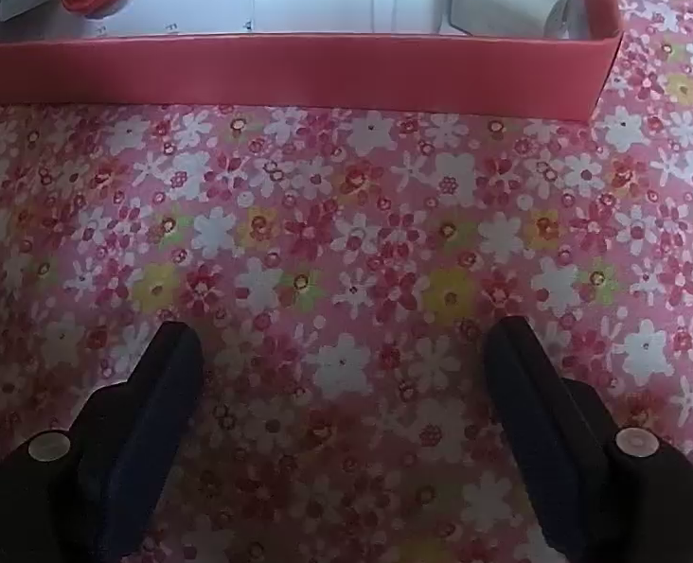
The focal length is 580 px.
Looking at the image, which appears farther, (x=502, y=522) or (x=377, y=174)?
(x=377, y=174)

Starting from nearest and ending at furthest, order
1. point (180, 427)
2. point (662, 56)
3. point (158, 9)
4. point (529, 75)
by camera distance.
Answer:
point (180, 427)
point (529, 75)
point (662, 56)
point (158, 9)

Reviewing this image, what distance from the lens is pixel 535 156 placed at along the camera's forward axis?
0.461ft

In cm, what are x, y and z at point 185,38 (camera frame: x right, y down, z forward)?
(-3.8, -5.6, 12.4)

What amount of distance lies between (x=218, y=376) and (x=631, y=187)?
11.0 centimetres

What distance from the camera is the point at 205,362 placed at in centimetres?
12.9

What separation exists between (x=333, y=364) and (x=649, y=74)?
4.80 inches

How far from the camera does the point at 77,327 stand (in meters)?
0.133

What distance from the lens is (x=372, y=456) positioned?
0.119m

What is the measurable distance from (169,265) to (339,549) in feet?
0.251

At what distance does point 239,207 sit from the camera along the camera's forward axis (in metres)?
0.142

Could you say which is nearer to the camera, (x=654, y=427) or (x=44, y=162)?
(x=654, y=427)

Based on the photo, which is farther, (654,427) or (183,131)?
(183,131)

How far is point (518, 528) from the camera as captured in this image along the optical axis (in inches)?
4.33

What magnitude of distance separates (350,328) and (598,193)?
70 mm

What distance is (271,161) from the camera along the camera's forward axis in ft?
0.478

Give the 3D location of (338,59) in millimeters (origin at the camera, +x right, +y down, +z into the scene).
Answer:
(-2, -51, 128)

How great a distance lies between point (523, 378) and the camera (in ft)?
0.316

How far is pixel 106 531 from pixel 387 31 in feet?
0.370

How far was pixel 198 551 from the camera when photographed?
0.371 ft

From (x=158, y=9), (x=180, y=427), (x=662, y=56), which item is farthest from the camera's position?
(x=158, y=9)

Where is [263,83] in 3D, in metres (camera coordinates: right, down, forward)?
(-0.021, -0.050, 0.140)

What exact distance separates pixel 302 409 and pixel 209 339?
27 millimetres
